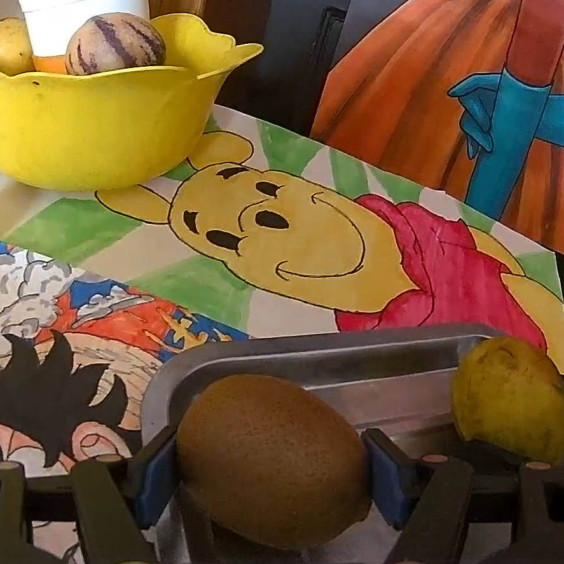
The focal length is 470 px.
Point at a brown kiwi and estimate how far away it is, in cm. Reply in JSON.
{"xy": [269, 460], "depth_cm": 11.9}
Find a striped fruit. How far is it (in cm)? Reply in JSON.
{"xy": [110, 41], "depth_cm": 18.9}
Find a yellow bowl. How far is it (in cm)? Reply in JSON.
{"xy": [114, 130], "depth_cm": 23.5}
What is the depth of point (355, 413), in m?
0.206
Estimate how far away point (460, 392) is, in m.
0.186
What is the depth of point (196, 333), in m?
0.222
